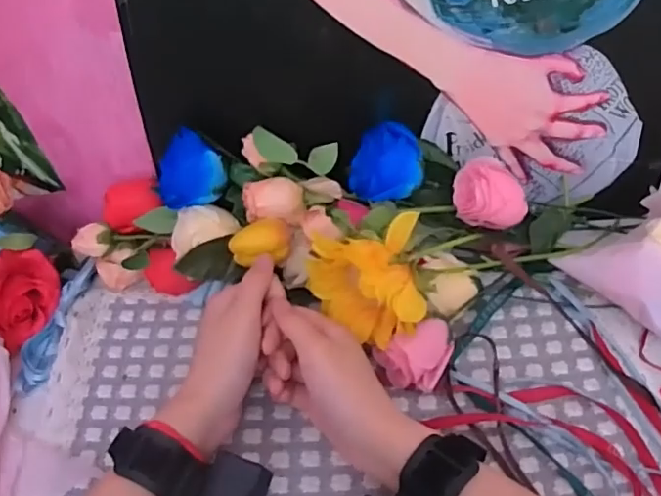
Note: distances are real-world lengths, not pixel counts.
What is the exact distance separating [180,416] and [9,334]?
197mm

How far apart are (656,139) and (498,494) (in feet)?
1.215

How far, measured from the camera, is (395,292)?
37.8cm

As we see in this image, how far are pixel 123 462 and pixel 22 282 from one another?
0.742 feet

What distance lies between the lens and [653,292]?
0.410 metres

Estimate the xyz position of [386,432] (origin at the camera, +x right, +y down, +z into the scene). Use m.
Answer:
(0.030, 0.103, 0.325)

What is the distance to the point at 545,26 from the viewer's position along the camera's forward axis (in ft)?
1.365

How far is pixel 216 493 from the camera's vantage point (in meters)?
0.321

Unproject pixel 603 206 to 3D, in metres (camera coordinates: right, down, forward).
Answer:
(0.256, -0.041, 0.524)

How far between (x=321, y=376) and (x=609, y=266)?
24.7 cm

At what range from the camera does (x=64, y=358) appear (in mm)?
451

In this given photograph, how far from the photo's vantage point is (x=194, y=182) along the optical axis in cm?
46.1

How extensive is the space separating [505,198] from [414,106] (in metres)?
0.107

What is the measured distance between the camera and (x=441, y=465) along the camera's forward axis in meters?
0.304

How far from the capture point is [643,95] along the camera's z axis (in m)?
0.455

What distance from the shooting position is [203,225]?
0.461 metres

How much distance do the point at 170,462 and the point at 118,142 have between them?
0.933 feet

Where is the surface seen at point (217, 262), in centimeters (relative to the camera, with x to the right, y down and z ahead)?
(-8.8, 1.0, 46.4)
